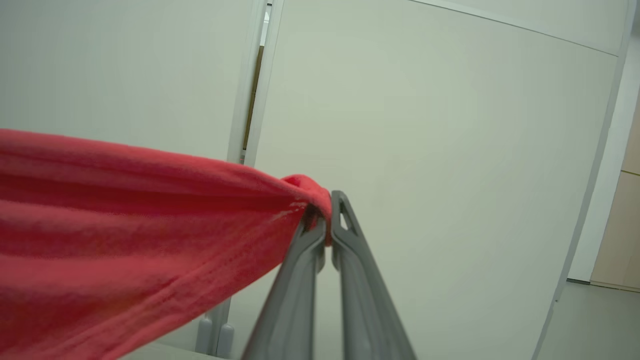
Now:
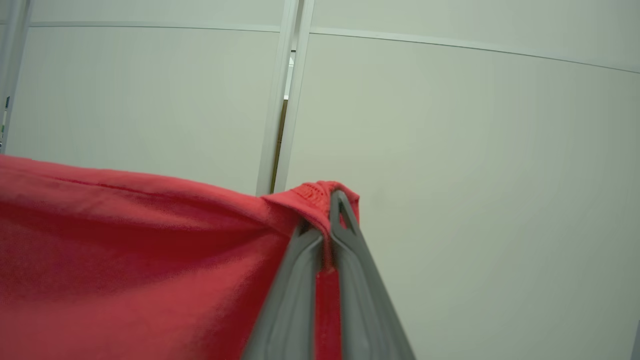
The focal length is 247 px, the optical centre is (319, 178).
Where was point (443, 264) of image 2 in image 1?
[404, 210]
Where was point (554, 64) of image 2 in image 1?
[518, 29]
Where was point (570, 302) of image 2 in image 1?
[509, 244]
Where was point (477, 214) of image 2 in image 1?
[437, 166]
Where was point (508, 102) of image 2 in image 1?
[473, 62]
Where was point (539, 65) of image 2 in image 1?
[504, 29]
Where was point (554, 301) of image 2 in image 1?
[496, 243]
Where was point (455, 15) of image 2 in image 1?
out of view
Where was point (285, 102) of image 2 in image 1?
[261, 49]
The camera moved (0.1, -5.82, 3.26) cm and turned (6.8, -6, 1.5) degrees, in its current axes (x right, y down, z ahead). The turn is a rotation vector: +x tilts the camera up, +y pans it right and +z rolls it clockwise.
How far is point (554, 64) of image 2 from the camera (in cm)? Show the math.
In image 1: (518, 29)
Lens distortion: too large to triangulate
Depth ≈ 65.0 cm
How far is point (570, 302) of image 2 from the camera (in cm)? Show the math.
In image 1: (509, 244)
Lens distortion: too large to triangulate
Depth ≈ 61.6 cm
